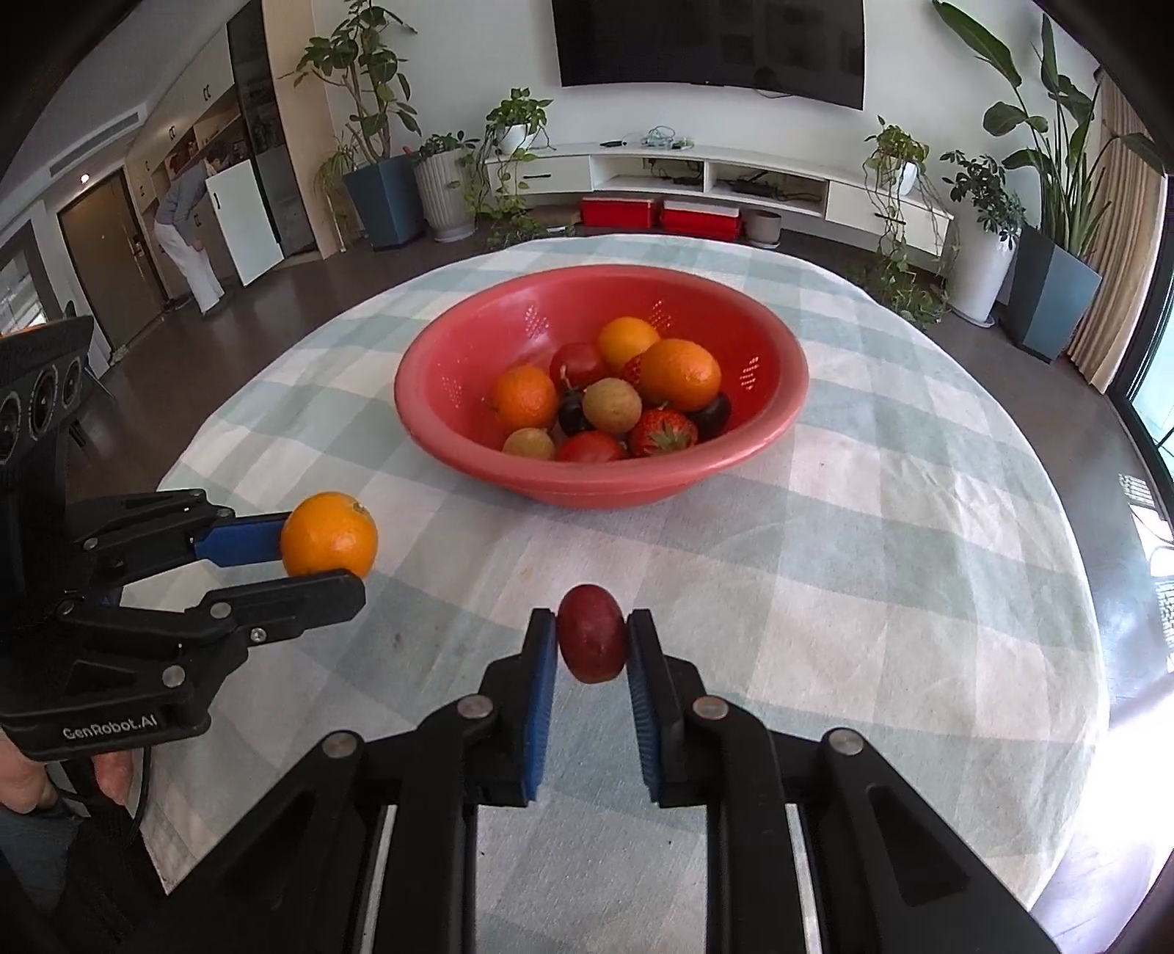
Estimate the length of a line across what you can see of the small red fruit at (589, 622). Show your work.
Actual size: about 2.7 cm
Edge pixels: (582, 585), (600, 682)
Size in the image = sqrt((600 - 582)^2 + (682 - 585)^2) = 99 px
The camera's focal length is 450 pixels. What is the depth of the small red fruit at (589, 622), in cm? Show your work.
Distance from the camera = focal length * actual size / size in the image = 450 * 2.7 / 99 = 12.3 cm
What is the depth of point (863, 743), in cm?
6.1
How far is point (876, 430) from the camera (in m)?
0.231
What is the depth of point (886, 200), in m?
1.097
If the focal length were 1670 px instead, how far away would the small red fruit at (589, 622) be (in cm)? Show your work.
Distance from the camera = focal length * actual size / size in the image = 1670 * 2.7 / 99 = 45.5 cm
